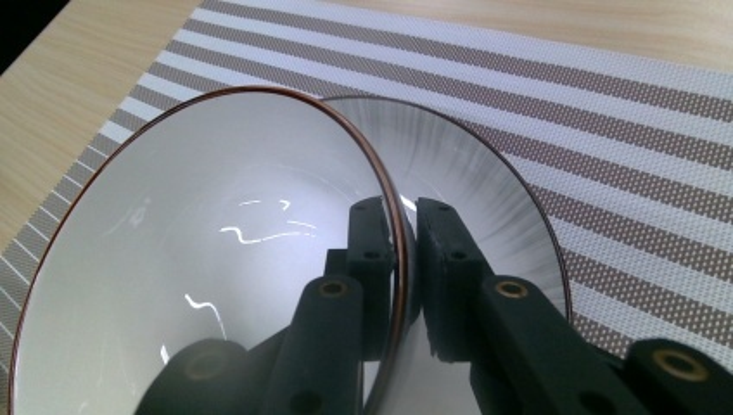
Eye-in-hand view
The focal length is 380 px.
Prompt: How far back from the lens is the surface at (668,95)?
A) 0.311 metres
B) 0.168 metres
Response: B

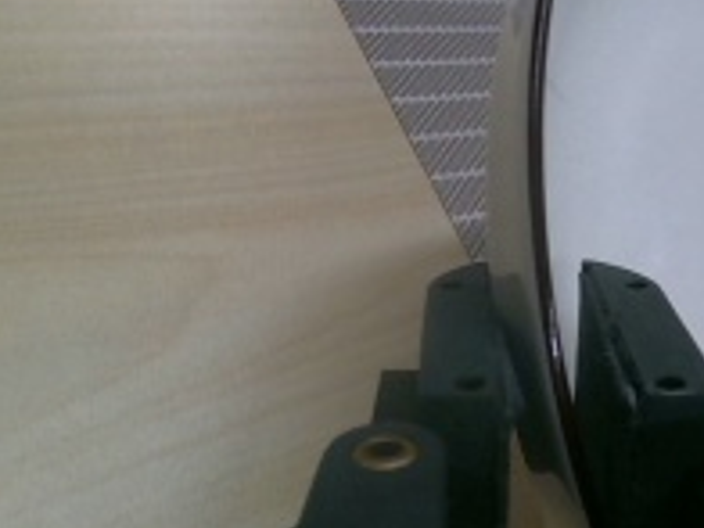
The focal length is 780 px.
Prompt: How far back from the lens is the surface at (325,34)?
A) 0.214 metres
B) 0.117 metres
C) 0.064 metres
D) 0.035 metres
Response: A

